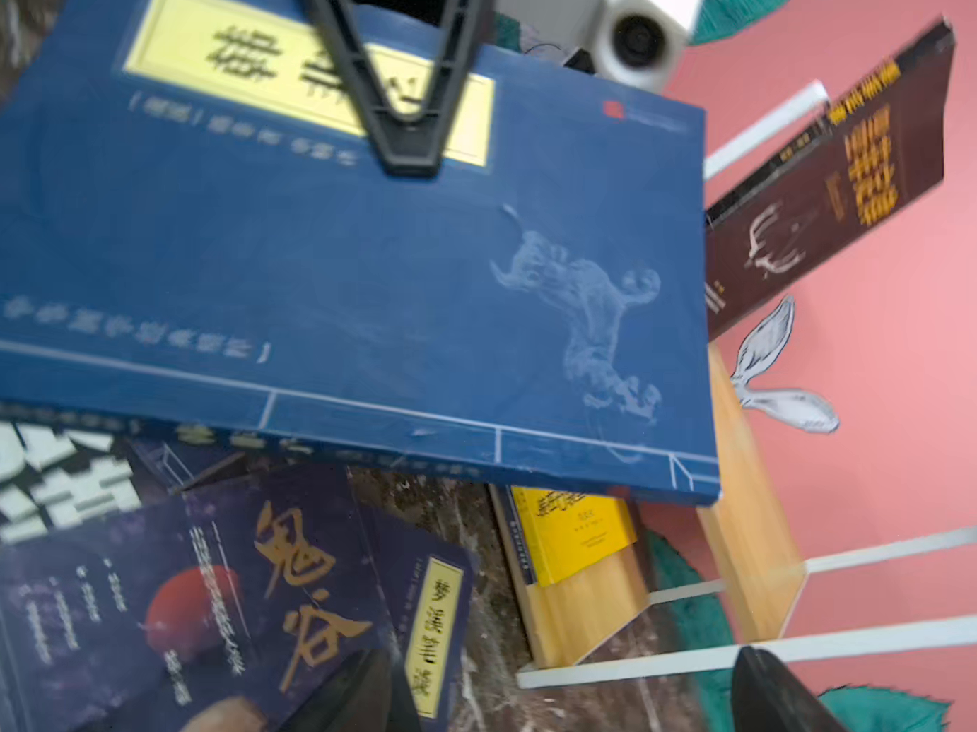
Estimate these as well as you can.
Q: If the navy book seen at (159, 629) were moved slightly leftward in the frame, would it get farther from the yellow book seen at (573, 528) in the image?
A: yes
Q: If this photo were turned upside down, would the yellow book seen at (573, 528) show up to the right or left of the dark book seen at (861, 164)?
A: right
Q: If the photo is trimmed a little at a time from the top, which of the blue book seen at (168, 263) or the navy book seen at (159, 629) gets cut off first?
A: the blue book
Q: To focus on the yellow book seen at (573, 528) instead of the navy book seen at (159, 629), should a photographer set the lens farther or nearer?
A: farther
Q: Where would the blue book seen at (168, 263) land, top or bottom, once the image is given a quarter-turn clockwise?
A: top
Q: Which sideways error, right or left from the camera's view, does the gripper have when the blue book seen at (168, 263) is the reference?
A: right
